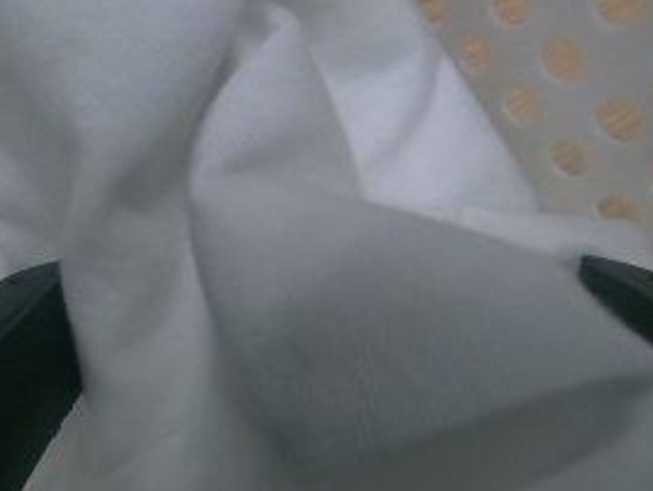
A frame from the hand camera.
Query: Can you tell how far the spot at pixel (564, 144) is from the camera, in inches?
Result: Roughly 4.4 inches.
Query: Could you figure out which of the spot at pixel (537, 125) and the spot at pixel (69, 402) is farther away?
Result: The spot at pixel (537, 125), it's more distant.
Query: For this image, determine the depth of the spot at pixel (8, 217). [inches]
Result: The depth is 3.1 inches.
Query: Now find how far the spot at pixel (8, 217) is from the spot at pixel (498, 125). [inches]
Result: I'd say 3.6 inches.
